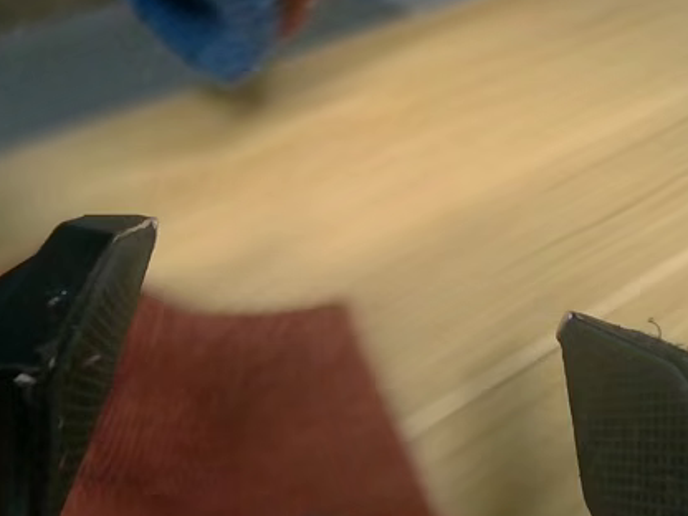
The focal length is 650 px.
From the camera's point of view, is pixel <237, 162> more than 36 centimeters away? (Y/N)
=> N
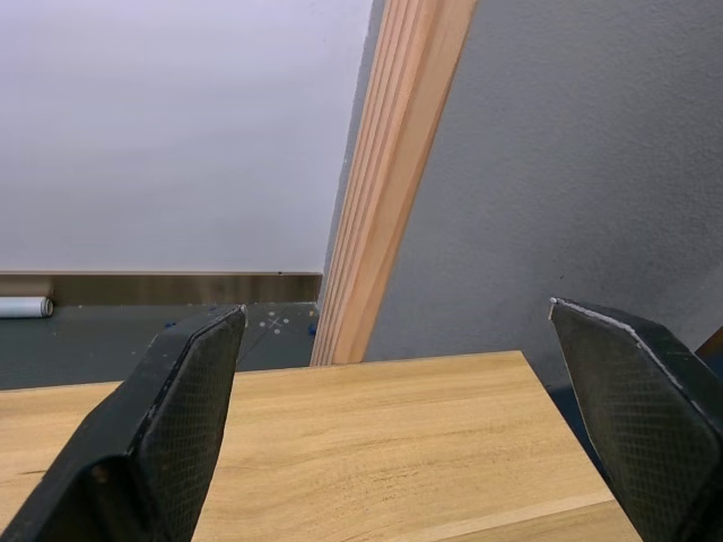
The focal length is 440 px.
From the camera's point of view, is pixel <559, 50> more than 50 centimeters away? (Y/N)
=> N
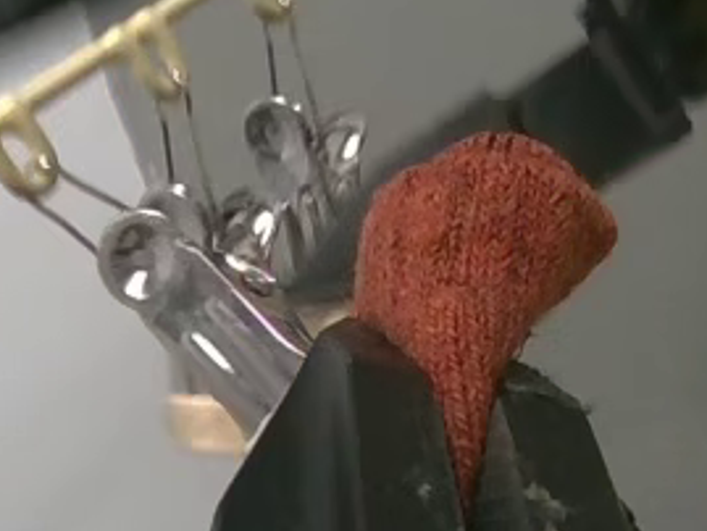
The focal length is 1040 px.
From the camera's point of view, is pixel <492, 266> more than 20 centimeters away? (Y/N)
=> N
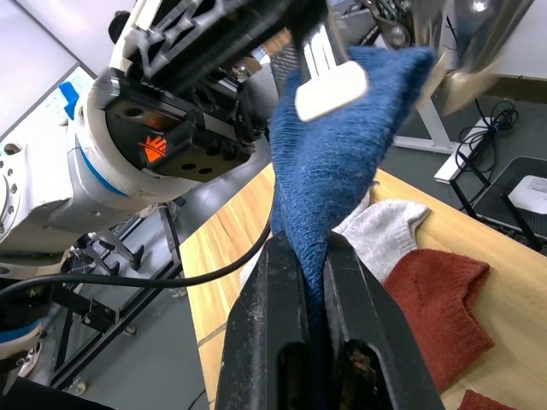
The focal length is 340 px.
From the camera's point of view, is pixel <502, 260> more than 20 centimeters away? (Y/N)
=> Y
